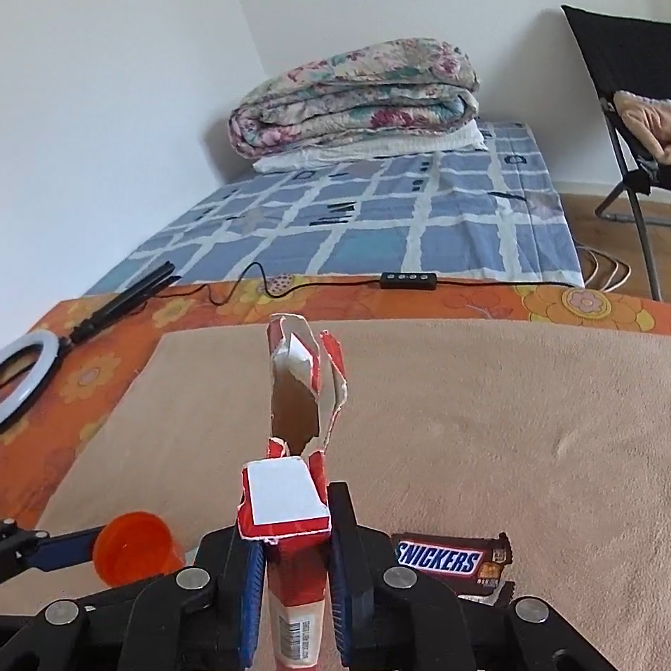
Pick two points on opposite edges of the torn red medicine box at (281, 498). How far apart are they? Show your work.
Physical size ≈ 2.1 cm
Opposite edges: (242, 494), (327, 503)
Size in pixels = √((327 - 242)² + (503 - 494)²) = 85 px
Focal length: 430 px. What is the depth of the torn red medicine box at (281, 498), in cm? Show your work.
Depth = focal length · physical size / size in pixels = 430 · 2.1 / 85 = 10.6 cm
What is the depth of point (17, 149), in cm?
68.2
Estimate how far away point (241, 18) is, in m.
1.259
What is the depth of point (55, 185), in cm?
79.2
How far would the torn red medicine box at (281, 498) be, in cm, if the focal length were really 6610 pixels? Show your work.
Depth = focal length · physical size / size in pixels = 6610 · 2.1 / 85 = 163.3 cm
